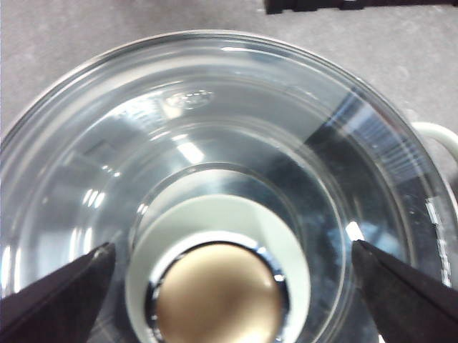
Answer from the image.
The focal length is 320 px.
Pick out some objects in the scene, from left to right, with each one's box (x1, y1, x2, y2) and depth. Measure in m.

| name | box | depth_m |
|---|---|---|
| black plastic object | [0, 244, 115, 343] | 0.081 |
| clear glass lid | [1, 31, 458, 343] | 0.191 |
| black plastic object | [352, 241, 458, 343] | 0.085 |

